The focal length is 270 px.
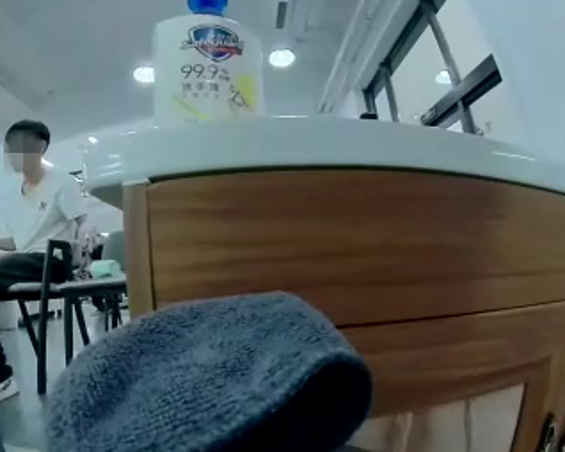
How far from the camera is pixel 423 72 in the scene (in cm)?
408.7

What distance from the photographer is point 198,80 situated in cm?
18.4

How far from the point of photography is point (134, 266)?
0.347 ft

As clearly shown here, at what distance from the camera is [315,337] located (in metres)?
0.070

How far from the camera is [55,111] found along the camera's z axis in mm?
4378

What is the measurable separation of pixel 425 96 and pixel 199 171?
5065 mm

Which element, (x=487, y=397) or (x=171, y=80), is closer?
(x=487, y=397)

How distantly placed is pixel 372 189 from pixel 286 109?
6.903 m

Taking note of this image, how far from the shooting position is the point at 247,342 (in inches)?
2.69

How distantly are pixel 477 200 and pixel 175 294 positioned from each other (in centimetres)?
16.0

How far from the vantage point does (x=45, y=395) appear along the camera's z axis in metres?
0.639

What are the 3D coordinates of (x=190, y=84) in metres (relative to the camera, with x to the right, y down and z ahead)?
(-0.061, -0.102, 0.182)

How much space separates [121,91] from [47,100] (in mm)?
1480

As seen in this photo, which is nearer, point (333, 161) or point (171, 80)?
point (333, 161)

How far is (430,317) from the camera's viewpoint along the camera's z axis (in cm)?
12.0

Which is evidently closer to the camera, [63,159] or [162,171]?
[162,171]

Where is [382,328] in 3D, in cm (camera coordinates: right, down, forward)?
(4.8, 4.5, 11.6)

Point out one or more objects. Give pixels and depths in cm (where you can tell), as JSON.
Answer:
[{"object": "dark cloth", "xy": [198, 383]}, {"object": "cabinet doors", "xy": [466, 367], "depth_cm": 11.8}]
